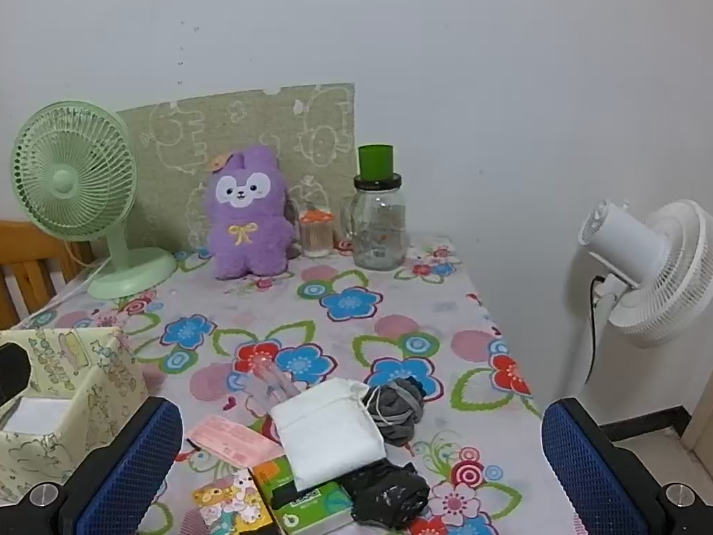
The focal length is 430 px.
> In the robot's view, is the white cloth at (328, 435) wider than 9 cm? Write 1 for yes and 0 for no.
0
> How do I get the pink packet at (230, 441) to the location of the white cloth at (328, 435)? Answer in camera directions: left/right, up/down, forward/back. Answer in cm.
right: 9.0 cm, up: 2.6 cm, back: 4.1 cm
